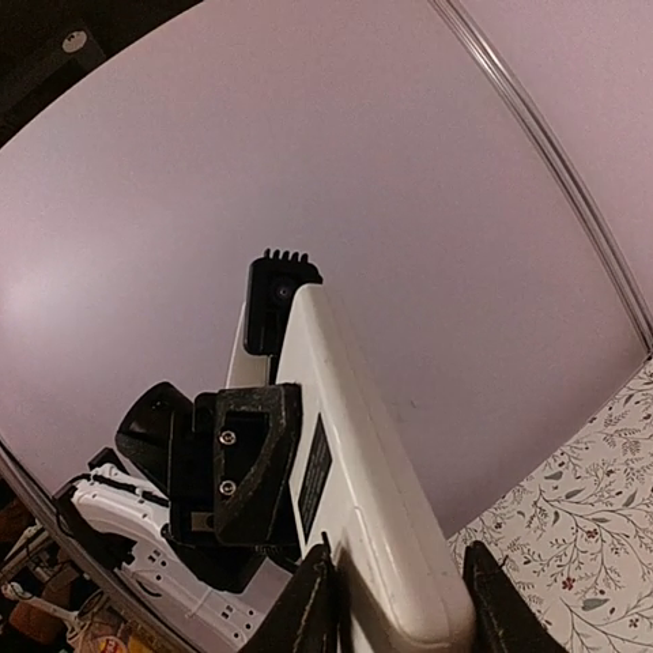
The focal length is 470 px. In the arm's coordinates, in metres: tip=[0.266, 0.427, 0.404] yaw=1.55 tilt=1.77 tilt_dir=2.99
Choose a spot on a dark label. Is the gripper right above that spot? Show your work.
Dark label: pixel (321, 456)
Spot straight below the gripper: (397, 561)
Error right in the image: about -0.005 m
Error up in the image: about 0.021 m
Image right, in the arm's axes = (cos(yaw), sin(yaw)) = (cos(1.55), sin(1.55)) = (0.021, 1.000)
Image up, in the arm's axes = (-sin(yaw), cos(yaw)) = (-1.000, 0.021)
Move = error right * image right + error up * image up = -0.005 * (0.021, 1.000) + 0.021 * (-1.000, 0.021) = (-0.021, -0.005) m
Goal = tip + move = (0.266, 0.427) + (-0.021, -0.005) = (0.245, 0.422) m
Length of the move = sqrt((-0.021)^2 + (-0.005)^2) = 0.022 m
Lined up (within 0.02 m)? 0.022 >= 0.02, so no
